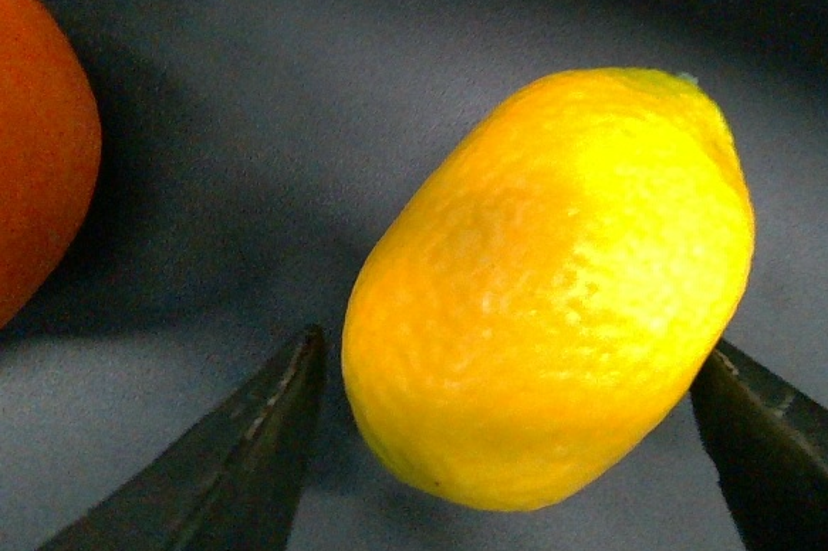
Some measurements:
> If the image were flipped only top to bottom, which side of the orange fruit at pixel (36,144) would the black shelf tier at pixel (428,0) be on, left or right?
right
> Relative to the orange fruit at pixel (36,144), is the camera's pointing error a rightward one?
yes
